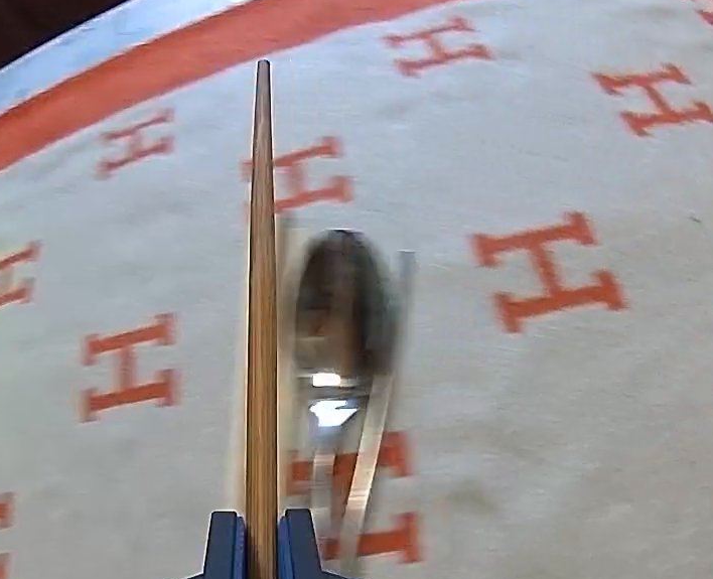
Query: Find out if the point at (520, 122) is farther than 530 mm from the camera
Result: no
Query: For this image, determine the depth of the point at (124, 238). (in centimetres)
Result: 29.5
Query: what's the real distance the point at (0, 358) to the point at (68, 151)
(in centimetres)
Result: 14.8
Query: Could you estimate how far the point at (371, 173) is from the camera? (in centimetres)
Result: 27.1
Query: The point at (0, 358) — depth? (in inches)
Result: 11.0
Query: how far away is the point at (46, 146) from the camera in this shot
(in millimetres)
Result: 371
